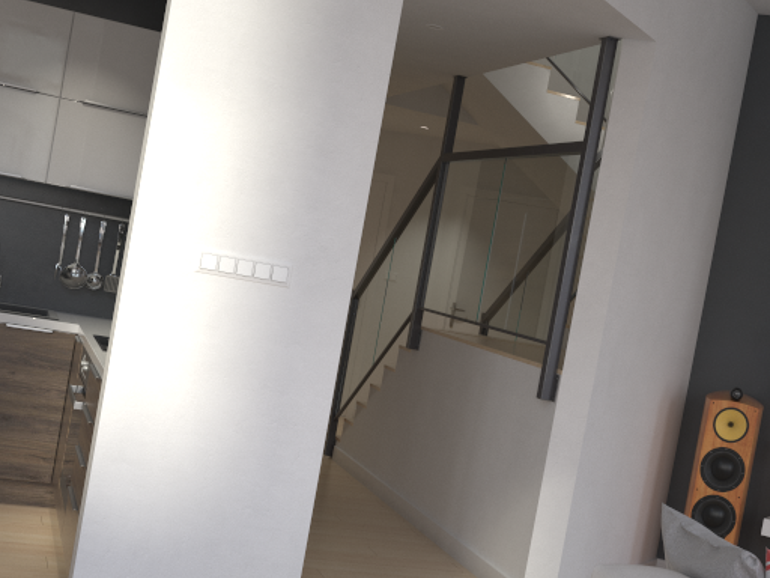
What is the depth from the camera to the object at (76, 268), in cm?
651.9
